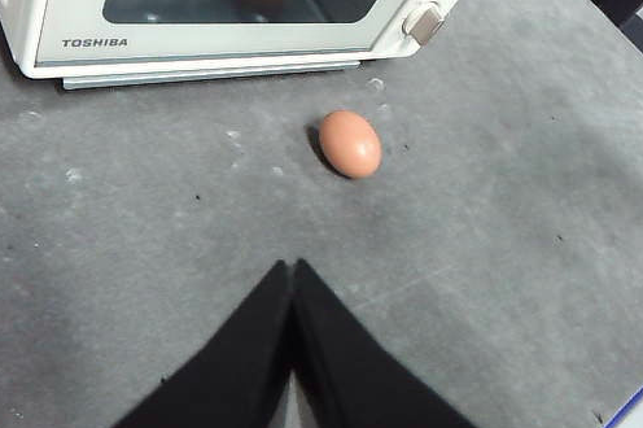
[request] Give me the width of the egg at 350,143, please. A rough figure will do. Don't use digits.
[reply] Two inches
